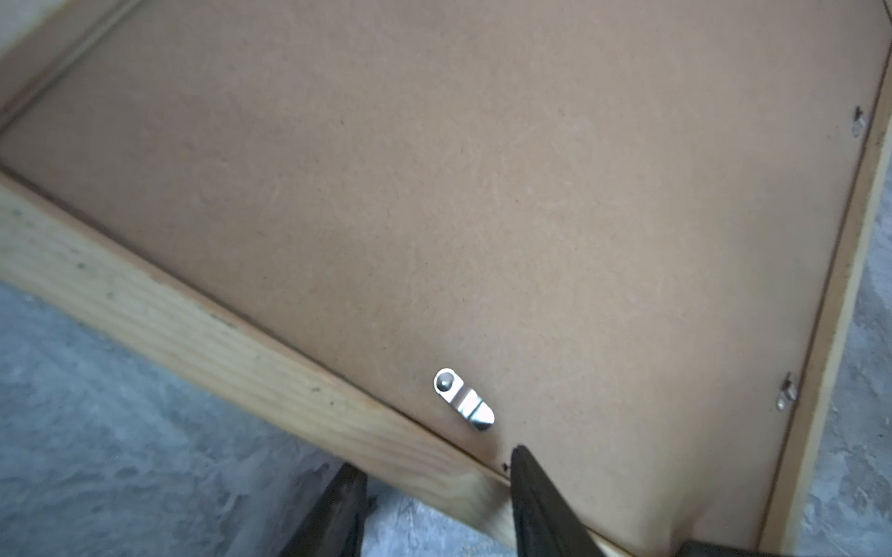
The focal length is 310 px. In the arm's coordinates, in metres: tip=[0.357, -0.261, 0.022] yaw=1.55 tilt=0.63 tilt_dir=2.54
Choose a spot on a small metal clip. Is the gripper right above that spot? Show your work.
Small metal clip: at (463, 400)
Going straight down, the gripper lands at: (434, 468)
Offset right in the picture: about 0.011 m
Offset up in the picture: about 0.018 m
Picture right, in the arm's axes = (cos(yaw), sin(yaw)) = (cos(1.55), sin(1.55)) = (0.021, 1.000)
Picture up, in the arm's axes = (-sin(yaw), cos(yaw)) = (-1.000, 0.021)
Move = offset right * picture right + offset up * picture up = 0.011 * (0.021, 1.000) + 0.018 * (-1.000, 0.021) = (-0.018, 0.011) m
Goal = tip + move = (0.357, -0.261) + (-0.018, 0.011) = (0.339, -0.250) m
Length of the move = sqrt((-0.018)^2 + 0.011^2) = 0.021 m
Lined up (within 0.02 m)? 0.021 >= 0.02, so no
